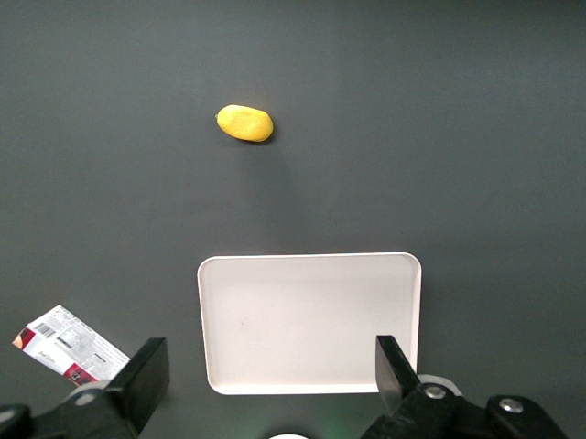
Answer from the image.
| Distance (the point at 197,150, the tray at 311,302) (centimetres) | 32 |
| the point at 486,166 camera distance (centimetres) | 57 |
